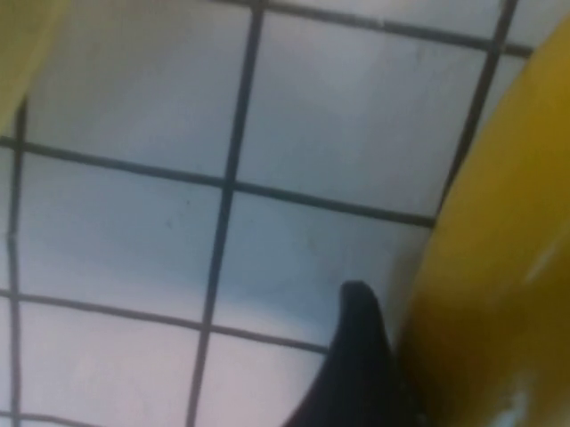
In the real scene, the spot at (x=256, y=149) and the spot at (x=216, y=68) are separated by 2.0 cm, point to point.
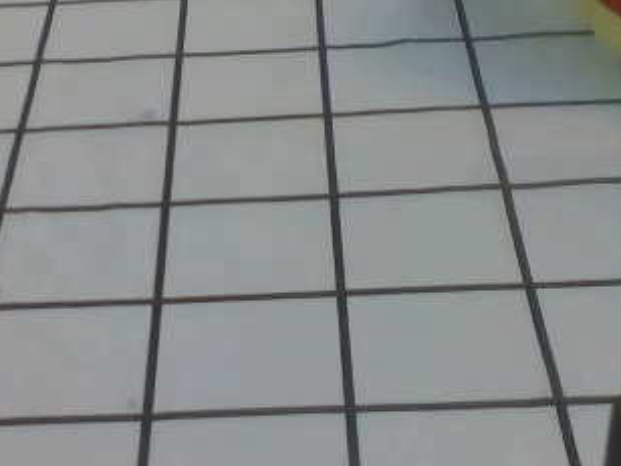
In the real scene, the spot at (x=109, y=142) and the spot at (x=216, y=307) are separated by 8.1 cm, point to point.
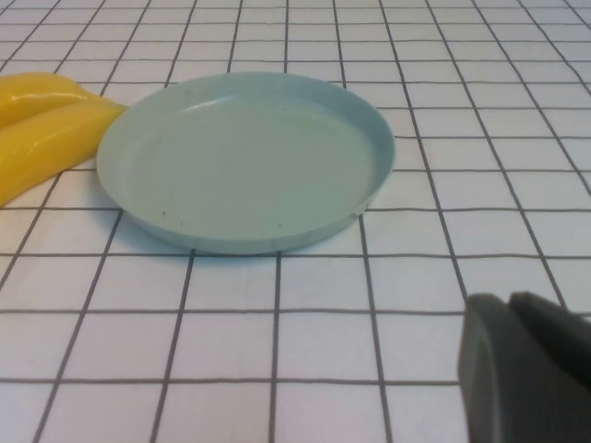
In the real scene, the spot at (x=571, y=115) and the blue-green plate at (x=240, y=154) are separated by 25.9 cm, point to point.
